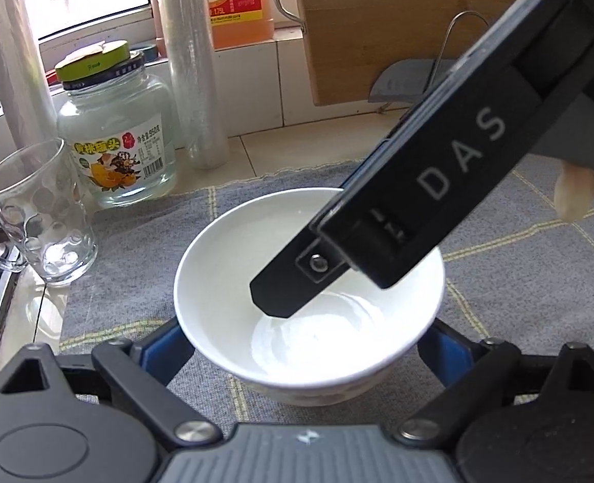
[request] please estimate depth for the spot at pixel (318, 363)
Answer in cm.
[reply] I'd say 15.4 cm.
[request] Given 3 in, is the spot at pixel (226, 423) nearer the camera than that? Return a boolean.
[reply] false
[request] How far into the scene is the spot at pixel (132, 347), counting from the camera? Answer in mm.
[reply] Approximately 104 mm.
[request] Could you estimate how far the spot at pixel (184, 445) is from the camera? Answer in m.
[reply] Roughly 0.057 m from the viewpoint.
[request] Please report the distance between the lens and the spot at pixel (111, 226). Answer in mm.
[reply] It's 316 mm away.
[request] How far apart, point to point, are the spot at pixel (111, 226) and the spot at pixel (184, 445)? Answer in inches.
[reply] Roughly 11.9 in in a straight line.
